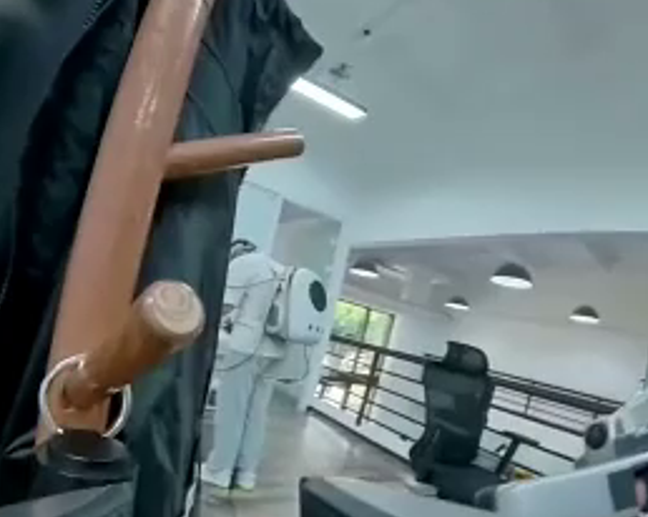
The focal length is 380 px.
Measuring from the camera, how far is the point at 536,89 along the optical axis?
3.193 meters

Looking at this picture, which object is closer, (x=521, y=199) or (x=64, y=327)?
(x=64, y=327)

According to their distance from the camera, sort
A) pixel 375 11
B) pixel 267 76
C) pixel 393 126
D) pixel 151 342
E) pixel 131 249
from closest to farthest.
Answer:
pixel 151 342, pixel 131 249, pixel 267 76, pixel 375 11, pixel 393 126

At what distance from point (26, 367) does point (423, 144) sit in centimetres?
448.4

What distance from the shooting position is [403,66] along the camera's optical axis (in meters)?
3.565

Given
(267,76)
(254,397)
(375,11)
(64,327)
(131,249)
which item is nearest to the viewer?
(64,327)

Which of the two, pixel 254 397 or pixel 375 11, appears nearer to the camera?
pixel 254 397

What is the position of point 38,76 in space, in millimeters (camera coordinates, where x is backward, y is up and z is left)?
(-156, 103, 143)

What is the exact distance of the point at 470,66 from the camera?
334.5cm

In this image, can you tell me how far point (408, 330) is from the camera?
522.9 cm

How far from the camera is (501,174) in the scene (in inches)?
133.78

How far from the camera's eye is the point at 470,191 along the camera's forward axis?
362.4 centimetres

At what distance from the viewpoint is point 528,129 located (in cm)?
324.7

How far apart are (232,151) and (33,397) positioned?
0.171 m

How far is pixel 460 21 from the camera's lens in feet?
9.649

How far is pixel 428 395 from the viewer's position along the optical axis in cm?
222.7

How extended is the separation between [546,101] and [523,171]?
64.2 centimetres

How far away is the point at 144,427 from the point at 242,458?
87.42 inches

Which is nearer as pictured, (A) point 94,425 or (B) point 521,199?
(A) point 94,425

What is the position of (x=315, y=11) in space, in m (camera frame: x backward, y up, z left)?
(-3.119, 2.166, -0.018)

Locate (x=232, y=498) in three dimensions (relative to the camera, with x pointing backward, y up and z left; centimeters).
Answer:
(-184.3, -135.7, 45.8)

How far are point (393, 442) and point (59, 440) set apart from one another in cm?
397.6

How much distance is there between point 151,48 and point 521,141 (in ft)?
12.276
